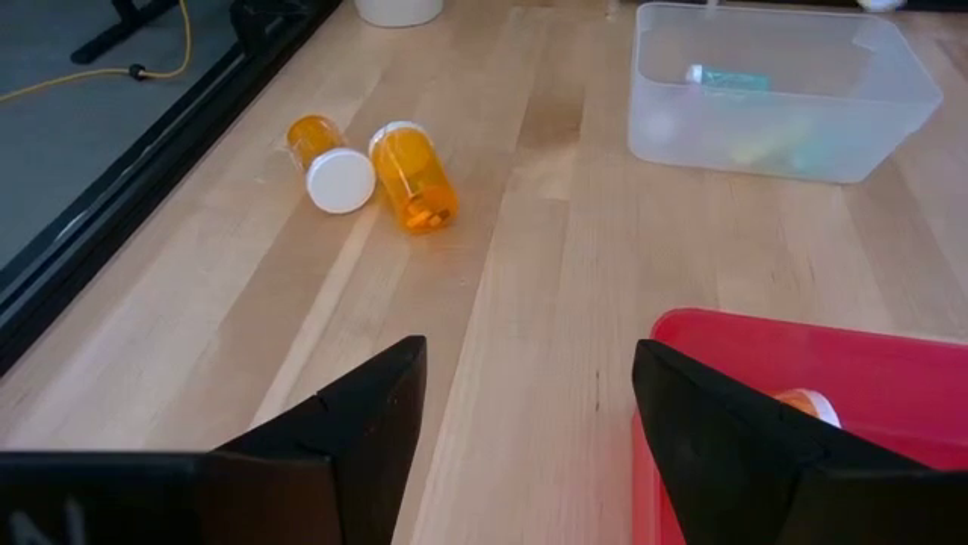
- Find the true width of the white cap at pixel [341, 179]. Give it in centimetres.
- ~4.4cm
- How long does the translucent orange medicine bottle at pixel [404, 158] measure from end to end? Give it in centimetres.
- ~7.7cm
